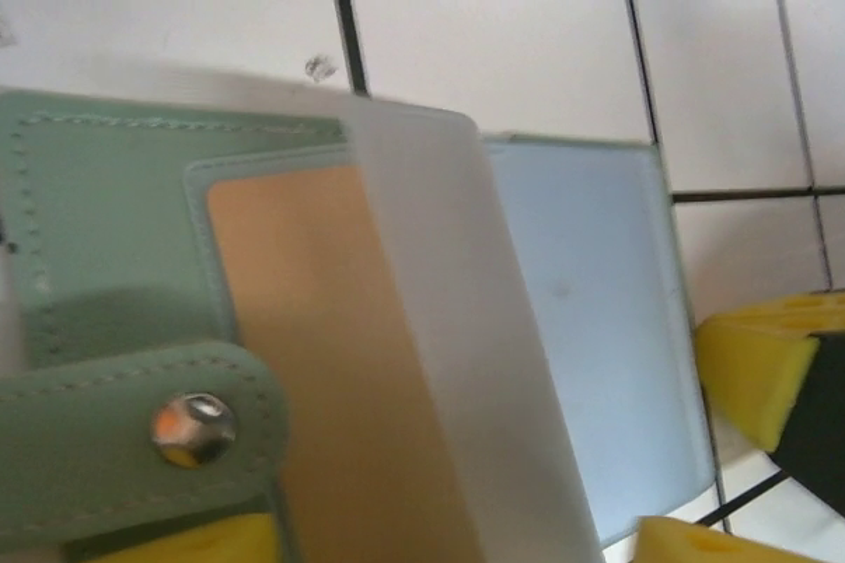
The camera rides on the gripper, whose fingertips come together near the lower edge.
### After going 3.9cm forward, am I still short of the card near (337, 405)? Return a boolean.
False

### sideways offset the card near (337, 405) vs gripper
0.8in to the left.

